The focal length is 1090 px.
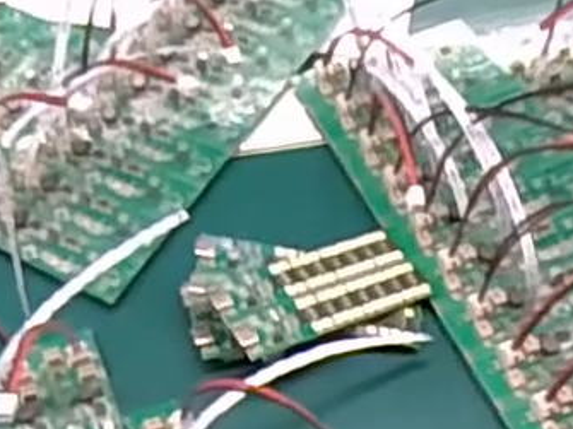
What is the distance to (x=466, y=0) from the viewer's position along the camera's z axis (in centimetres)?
50.6

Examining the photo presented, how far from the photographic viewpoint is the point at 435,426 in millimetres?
383

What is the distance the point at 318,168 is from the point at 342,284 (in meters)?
0.076

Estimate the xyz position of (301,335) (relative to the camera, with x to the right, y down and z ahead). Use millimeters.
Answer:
(5, 42, 380)

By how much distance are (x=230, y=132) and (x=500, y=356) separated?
147 millimetres

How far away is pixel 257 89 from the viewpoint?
47.7 cm

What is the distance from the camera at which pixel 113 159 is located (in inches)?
17.69

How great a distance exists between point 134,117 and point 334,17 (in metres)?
0.107

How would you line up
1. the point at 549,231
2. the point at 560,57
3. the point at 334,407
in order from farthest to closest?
the point at 560,57 → the point at 549,231 → the point at 334,407

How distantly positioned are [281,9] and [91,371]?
0.205 m

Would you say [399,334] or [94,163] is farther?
[94,163]

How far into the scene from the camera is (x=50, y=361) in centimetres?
38.7

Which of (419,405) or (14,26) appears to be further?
(14,26)

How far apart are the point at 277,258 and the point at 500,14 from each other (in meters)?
0.170

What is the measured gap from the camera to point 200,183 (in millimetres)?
441

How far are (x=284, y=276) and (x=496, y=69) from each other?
0.488 feet

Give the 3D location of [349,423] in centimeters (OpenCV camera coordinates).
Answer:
(2.2, 7.3, 38.4)

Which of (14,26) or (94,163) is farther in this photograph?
(14,26)

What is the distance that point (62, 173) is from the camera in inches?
17.46

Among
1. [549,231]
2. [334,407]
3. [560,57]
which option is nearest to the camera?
[334,407]

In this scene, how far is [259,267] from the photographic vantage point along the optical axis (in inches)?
15.72

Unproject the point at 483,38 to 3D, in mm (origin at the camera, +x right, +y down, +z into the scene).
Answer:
(86, -77, 494)

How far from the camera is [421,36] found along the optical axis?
1.634 feet
